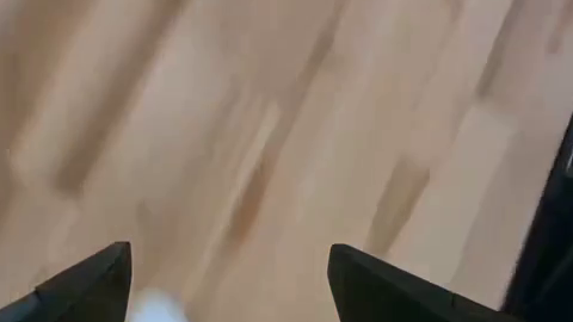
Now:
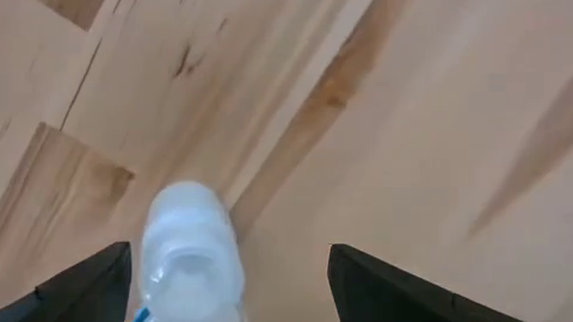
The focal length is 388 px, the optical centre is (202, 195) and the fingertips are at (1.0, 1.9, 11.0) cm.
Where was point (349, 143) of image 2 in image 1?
[257, 255]
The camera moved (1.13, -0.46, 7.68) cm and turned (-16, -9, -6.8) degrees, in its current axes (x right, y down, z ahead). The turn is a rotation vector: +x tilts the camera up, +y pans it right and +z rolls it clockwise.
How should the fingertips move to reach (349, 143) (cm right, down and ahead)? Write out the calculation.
Same point in image 1: (257, 255)
Lens distortion: small, but the shift is too small to rely on once the turn is undone
Depth ≈ 17.3 cm
Right of the camera = (x - centre x) * depth / focal length = (349 - 202) * 17.3 / 388 = 6.6 cm
Down from the camera = (y - centre y) * depth / focal length = (143 - 195) * 17.3 / 388 = -2.3 cm
From the fingertips = (right, down, depth) - fingertips = (6.6, -2.3, 17.3) - (1.0, 1.9, 11.0) = (5.6, -4.2, 6.3) cm
Between the fingers? no
